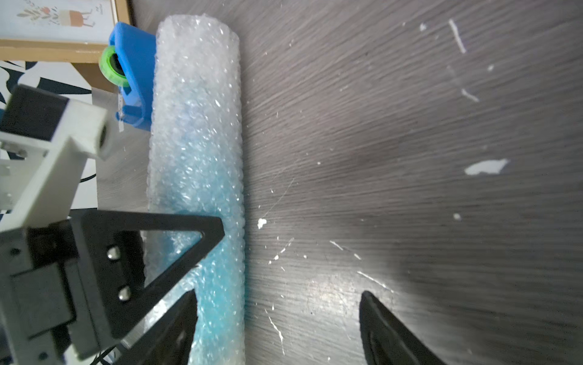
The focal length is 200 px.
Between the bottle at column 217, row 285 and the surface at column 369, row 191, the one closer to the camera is the surface at column 369, row 191.
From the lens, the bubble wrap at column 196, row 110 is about 15.7 centimetres away.
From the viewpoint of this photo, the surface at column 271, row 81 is 15.9 centimetres away.
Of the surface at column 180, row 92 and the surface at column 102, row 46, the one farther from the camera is the surface at column 102, row 46.
